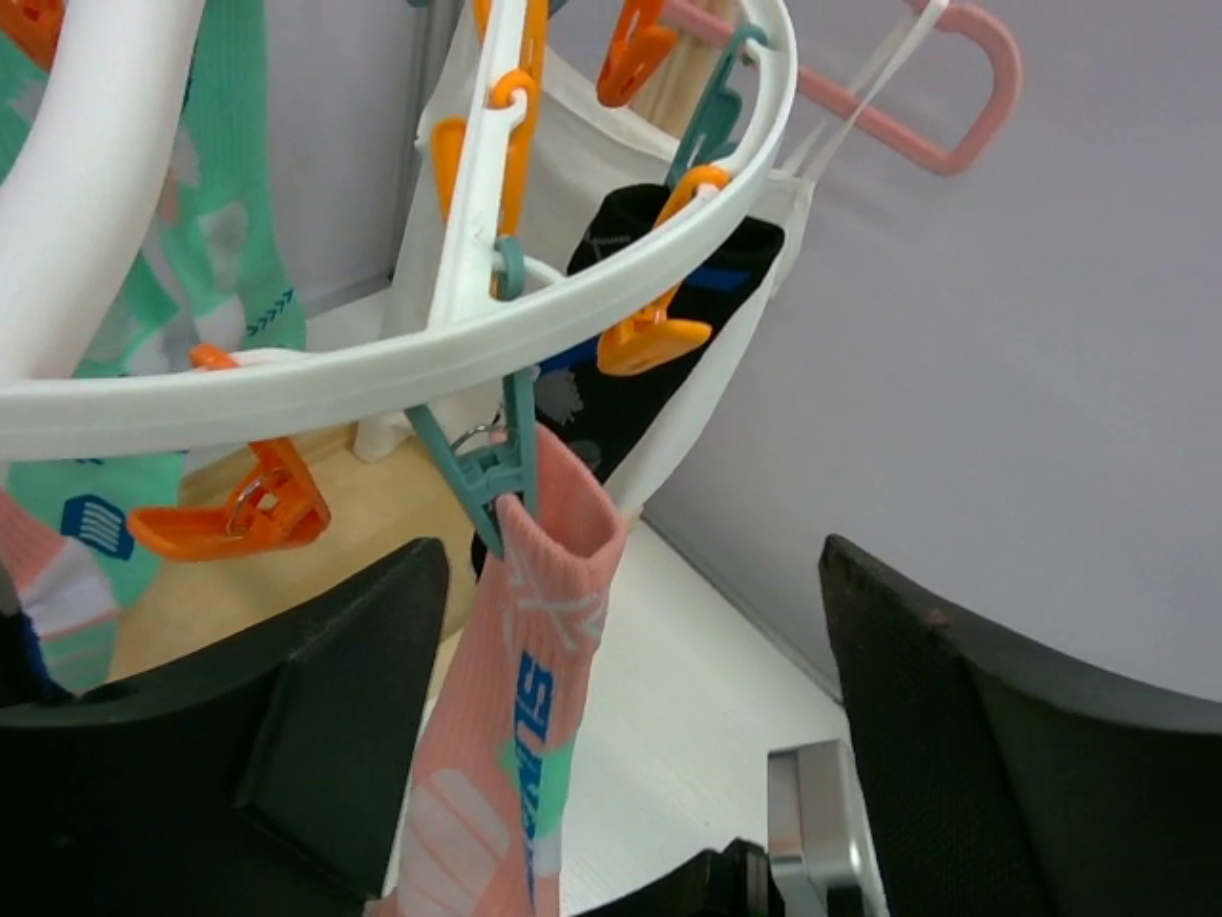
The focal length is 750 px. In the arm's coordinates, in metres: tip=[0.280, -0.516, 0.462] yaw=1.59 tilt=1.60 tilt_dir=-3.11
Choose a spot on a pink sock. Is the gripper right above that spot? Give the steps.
Pink sock: at (482, 839)
Where the gripper would land: (596, 607)
Gap right in the picture ≈ -0.002 m
Gap up in the picture ≈ -0.018 m
Picture right, in the arm's axes = (cos(yaw), sin(yaw)) = (cos(1.59), sin(1.59)) = (-0.019, 1.000)
Picture up, in the arm's axes = (-sin(yaw), cos(yaw)) = (-1.000, -0.019)
Move = gap right · picture right + gap up · picture up = -0.002 · (-0.019, 1.000) + (-0.018) · (-1.000, -0.019) = (0.018, -0.002) m
Goal = tip + move = (0.280, -0.516) + (0.018, -0.002) = (0.298, -0.518) m
Length of the move = √(0.018² + (-0.002)²) = 0.018 m
Lined up (within 0.02 m)? 0.018 < 0.02, so yes
